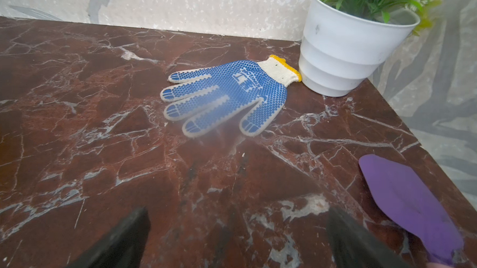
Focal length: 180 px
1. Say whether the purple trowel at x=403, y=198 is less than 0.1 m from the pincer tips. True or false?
false
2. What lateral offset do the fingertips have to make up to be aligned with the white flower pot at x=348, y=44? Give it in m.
0.133 m to the right, roughly.
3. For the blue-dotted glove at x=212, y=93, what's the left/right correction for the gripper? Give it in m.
About 0.039 m to the left.
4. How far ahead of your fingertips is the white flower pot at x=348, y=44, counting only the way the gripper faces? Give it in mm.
170 mm more.
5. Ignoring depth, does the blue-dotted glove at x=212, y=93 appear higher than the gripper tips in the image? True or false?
True.
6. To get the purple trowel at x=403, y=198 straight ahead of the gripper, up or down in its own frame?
Move the gripper down.
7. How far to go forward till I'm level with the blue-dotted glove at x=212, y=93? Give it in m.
It's 0.186 m.
